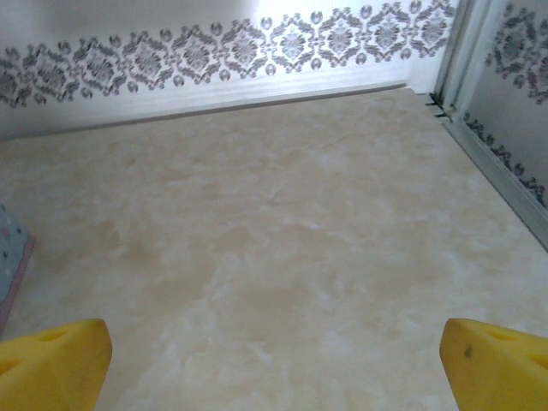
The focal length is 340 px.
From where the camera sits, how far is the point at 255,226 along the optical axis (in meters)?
0.311

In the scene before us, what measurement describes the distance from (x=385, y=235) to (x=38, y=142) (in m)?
0.440

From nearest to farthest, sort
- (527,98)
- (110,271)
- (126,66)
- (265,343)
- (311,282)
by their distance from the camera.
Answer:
(265,343) < (311,282) < (110,271) < (527,98) < (126,66)

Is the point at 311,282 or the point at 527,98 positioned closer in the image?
the point at 311,282

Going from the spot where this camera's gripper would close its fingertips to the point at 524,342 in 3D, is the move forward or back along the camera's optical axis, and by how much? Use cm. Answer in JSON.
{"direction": "back", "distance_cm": 1.8}

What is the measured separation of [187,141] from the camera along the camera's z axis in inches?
16.13

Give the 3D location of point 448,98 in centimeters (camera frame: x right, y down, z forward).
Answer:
(23.8, -15.1, 45.7)

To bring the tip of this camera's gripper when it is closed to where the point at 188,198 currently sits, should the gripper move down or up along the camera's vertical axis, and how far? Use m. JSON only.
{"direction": "up", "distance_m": 0.046}

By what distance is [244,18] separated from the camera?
15.24 inches

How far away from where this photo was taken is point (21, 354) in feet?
0.231

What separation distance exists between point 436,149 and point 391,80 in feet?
0.487

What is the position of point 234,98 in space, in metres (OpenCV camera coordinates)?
(-0.054, -0.149, 0.455)

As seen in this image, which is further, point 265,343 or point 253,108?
point 253,108

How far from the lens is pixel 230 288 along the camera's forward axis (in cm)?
26.9

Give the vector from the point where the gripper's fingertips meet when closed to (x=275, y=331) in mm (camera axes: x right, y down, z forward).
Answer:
(0, 53, 148)

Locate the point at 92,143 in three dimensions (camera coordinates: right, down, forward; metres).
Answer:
(-0.228, -0.083, 0.421)

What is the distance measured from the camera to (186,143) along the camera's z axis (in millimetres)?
407

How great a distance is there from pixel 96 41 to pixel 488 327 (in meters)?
0.457

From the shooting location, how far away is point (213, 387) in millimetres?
219

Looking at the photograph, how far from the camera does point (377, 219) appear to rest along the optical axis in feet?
1.005

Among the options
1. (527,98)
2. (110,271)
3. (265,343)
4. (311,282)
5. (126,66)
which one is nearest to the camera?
(265,343)

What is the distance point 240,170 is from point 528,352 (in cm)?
31.7

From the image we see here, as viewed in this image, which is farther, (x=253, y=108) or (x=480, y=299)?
(x=253, y=108)

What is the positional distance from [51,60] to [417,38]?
45.0 centimetres

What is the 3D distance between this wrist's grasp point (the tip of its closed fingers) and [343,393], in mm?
150

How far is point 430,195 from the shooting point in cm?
32.1

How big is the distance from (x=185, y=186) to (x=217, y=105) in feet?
0.515
